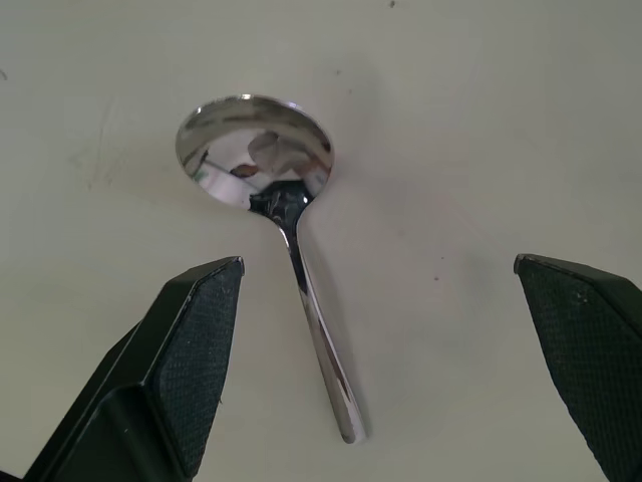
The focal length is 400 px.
(1) Range to pixel (x=607, y=314), in cm?
Solution: 7.0cm
(2) Depth reading at pixel (x=627, y=398), in cm?
Solution: 6.5cm
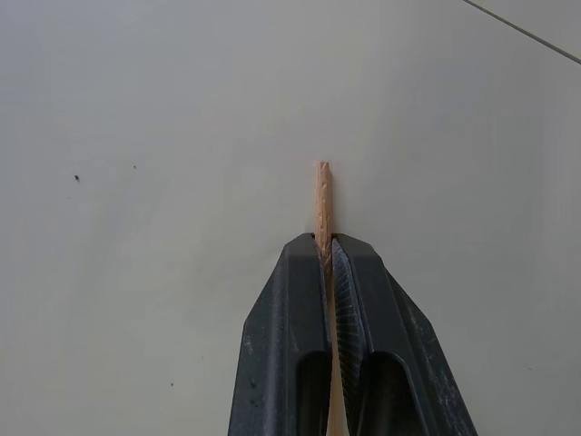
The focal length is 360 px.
(3) Range to pixel (x=134, y=199), in cm?
Solution: 10.9cm
(4) Depth reading at pixel (x=207, y=178), in cm?
Solution: 10.9cm
